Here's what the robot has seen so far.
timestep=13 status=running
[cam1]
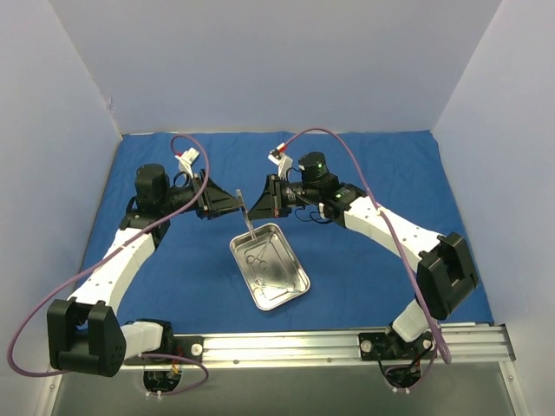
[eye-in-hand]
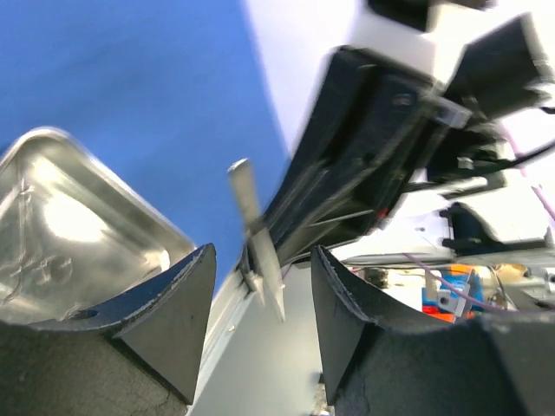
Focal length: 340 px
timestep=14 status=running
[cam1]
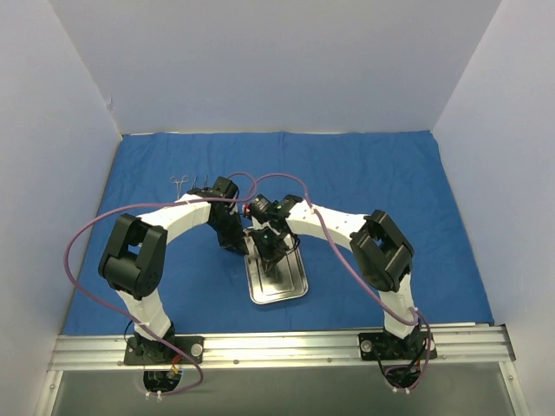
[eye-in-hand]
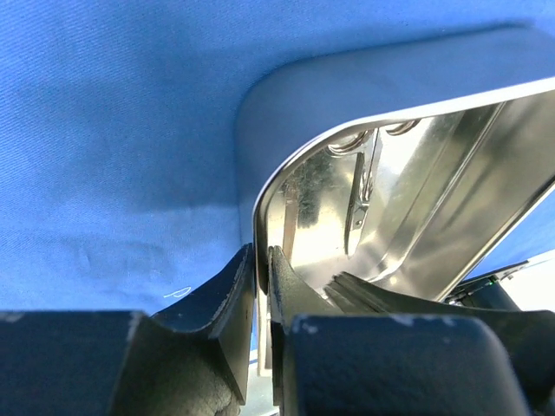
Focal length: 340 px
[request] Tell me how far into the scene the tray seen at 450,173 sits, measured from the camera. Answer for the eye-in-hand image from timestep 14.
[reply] Approximately 20.1 cm
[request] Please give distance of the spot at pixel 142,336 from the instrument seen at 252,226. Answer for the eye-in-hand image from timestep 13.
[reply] Approximately 9.3 cm
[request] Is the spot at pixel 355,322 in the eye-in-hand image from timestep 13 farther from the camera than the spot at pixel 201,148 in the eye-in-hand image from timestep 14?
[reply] No
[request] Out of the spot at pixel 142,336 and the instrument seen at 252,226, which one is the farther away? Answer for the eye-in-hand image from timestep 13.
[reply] The instrument seen at 252,226
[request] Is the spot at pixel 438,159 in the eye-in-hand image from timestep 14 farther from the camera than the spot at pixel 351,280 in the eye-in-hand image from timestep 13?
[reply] Yes
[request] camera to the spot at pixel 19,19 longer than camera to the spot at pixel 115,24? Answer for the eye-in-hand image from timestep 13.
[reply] No
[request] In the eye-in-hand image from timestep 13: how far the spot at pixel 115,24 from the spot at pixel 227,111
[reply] Approximately 23.9 cm
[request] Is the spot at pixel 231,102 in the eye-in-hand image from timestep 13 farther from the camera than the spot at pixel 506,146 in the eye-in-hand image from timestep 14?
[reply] Yes
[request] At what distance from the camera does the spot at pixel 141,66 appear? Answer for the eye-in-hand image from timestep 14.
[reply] Approximately 9.8 cm
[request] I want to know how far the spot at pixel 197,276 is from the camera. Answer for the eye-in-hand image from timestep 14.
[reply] Approximately 19.5 cm
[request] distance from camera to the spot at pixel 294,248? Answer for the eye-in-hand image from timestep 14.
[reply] Approximately 20.6 cm
